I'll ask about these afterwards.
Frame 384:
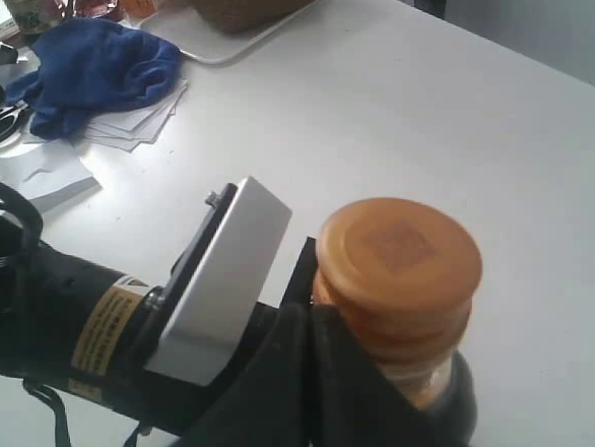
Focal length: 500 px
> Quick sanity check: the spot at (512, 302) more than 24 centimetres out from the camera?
yes
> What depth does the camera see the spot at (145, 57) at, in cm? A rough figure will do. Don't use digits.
fifty-nine centimetres
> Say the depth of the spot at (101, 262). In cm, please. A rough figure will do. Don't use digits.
forty-four centimetres
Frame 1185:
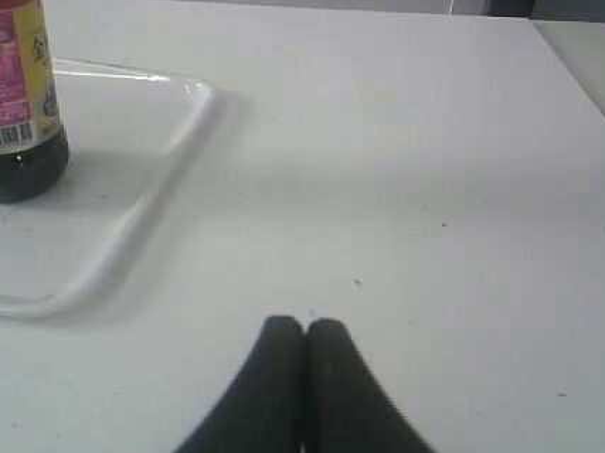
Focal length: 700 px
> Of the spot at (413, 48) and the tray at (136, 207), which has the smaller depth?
the tray at (136, 207)
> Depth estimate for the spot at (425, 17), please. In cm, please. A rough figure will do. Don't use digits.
seventy-one centimetres
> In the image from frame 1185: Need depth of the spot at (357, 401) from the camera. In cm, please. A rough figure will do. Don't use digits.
nine centimetres
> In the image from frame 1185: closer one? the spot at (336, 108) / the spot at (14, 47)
the spot at (14, 47)
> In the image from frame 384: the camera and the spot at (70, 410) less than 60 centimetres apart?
yes
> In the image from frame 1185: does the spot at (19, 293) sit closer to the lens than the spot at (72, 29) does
yes
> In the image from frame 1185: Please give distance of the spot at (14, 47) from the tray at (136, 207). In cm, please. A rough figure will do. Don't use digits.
eleven centimetres
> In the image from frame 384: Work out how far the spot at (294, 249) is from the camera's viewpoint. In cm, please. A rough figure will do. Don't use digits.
forty-two centimetres
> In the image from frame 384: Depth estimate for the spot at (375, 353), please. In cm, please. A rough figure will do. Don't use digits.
thirteen centimetres
